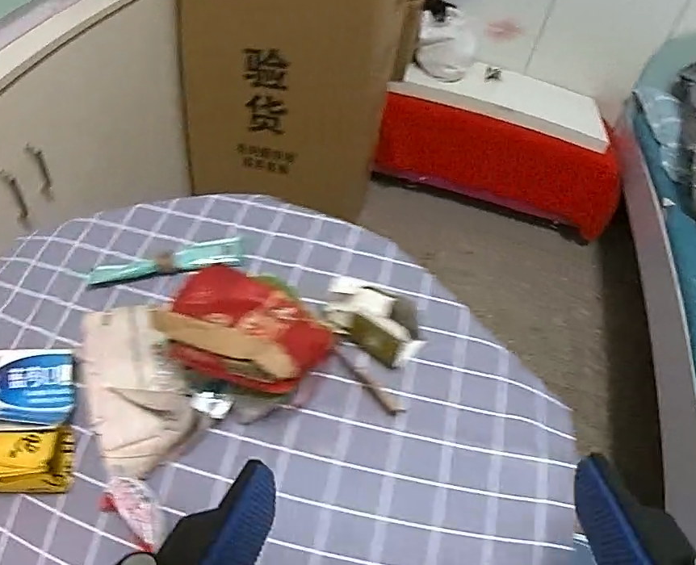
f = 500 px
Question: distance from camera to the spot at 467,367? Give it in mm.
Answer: 389

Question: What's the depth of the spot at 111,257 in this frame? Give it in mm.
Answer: 435

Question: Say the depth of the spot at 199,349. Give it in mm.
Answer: 299

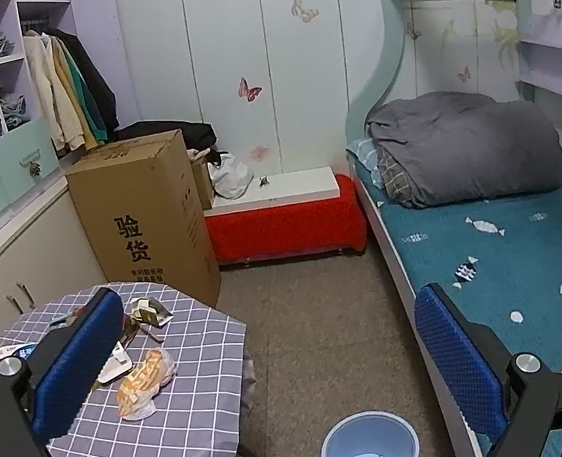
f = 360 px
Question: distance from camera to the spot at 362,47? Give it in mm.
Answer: 1634

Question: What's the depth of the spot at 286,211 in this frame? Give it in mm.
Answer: 1711

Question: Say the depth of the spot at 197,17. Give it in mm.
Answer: 1544

